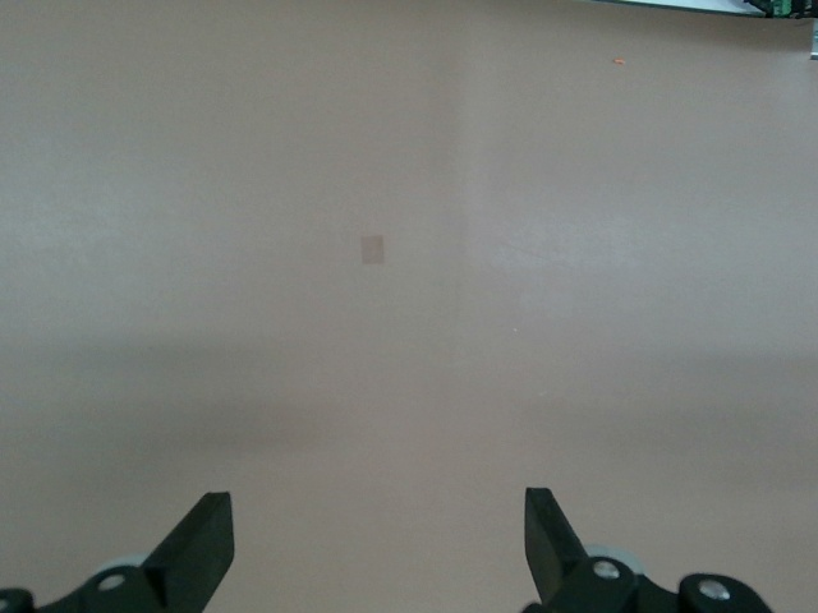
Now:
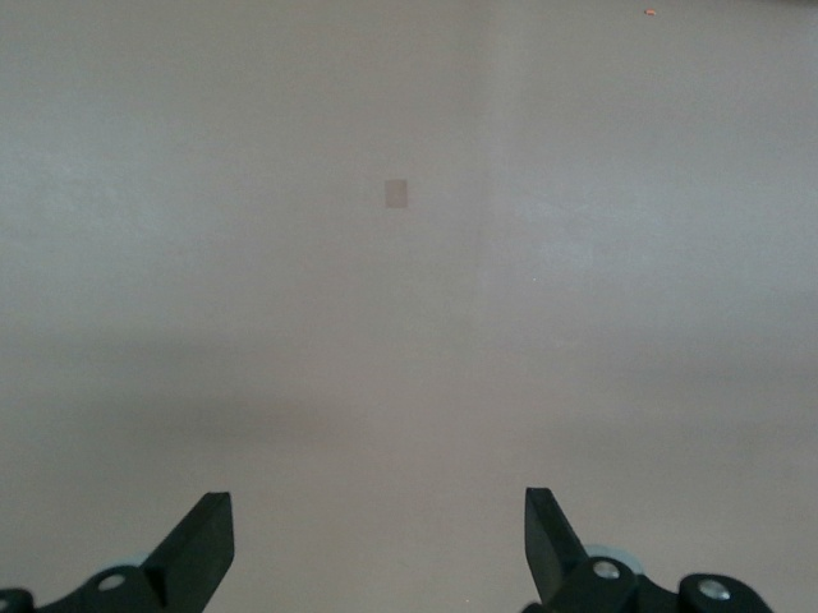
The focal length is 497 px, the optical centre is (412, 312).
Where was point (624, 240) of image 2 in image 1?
[603, 286]
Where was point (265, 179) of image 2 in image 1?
[240, 240]
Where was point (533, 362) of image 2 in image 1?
[517, 411]
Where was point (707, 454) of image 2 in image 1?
[695, 495]
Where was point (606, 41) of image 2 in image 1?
[576, 91]
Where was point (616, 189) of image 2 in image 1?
[593, 236]
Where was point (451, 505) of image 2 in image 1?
[440, 558]
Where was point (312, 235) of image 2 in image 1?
[289, 294]
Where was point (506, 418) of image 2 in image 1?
[492, 468]
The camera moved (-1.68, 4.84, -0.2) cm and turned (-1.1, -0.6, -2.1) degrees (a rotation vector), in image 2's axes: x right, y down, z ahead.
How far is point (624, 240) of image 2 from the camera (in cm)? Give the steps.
In image 1: (603, 286)
Lens distortion: small
Corrected for the turn = (603, 286) rotated by (1.1, 0.6, 2.1) degrees = (610, 283)
Parallax in y = 283 - 240 = 43 px
Pixels from centre = 283 - 312 = -29 px
Depth = (focal length * move down - pixels from centre * move ahead) / parallax = (497 * 4.84 - (-29) * (-0.2)) / 43 = (2405.48 - 5.8) / 43 = 2399.68 / 43 = 55.8 cm
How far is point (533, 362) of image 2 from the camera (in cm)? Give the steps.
In image 1: (517, 411)
Lens distortion: small
Corrected for the turn = (517, 411) rotated by (1.1, 0.6, 2.1) degrees = (519, 405)
Parallax in y = 405 - 362 = 43 px
Pixels from centre = 405 - 312 = 93 px
Depth = (focal length * move down - pixels from centre * move ahead) / parallax = (497 * 4.84 - 93 * (-0.2)) / 43 = (2405.48 - (-18.6)) / 43 = 2424.08 / 43 = 56.4 cm
